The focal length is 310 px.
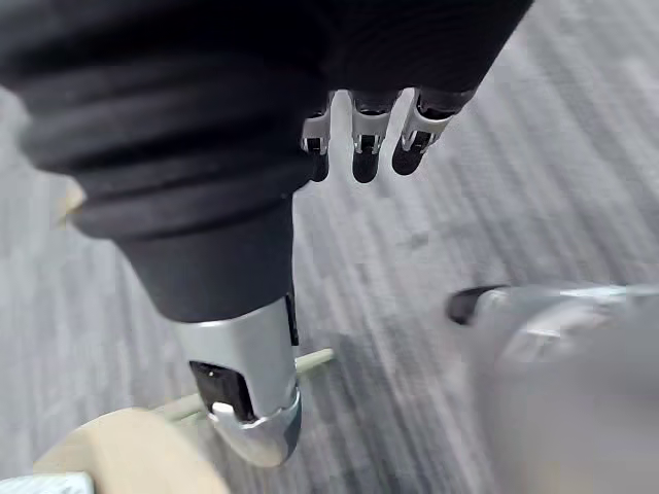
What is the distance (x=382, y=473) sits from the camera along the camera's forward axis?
58.4 centimetres

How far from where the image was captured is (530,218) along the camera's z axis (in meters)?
0.556

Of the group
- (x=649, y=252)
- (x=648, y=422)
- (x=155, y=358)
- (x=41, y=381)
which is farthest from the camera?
(x=41, y=381)

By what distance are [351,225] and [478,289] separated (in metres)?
0.285

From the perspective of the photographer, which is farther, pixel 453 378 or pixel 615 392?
pixel 453 378

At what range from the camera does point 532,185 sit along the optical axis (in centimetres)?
56.5

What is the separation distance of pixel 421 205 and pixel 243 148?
63.5 cm

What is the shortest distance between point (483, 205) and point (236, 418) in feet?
2.018

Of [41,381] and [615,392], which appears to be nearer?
[615,392]

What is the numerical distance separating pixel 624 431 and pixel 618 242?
1.560 feet

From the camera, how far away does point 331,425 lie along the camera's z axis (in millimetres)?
636

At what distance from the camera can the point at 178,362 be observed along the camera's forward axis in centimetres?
82.7

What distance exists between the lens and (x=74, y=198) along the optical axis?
1.184m

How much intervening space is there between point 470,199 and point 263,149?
0.635 m

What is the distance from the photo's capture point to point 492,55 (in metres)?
0.071

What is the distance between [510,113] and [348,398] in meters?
0.649

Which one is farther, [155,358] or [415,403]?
[155,358]

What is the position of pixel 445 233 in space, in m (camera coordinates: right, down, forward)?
(0.242, -0.048, 0.608)

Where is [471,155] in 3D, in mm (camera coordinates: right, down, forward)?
(294, -202, 614)

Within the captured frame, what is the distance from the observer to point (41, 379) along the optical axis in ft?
3.508

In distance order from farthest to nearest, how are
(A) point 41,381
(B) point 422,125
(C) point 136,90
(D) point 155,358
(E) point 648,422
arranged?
(A) point 41,381 > (D) point 155,358 > (E) point 648,422 > (B) point 422,125 > (C) point 136,90

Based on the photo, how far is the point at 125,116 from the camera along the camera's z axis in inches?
1.54

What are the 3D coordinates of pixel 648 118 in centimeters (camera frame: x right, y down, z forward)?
(55.7, -23.7, 51.4)
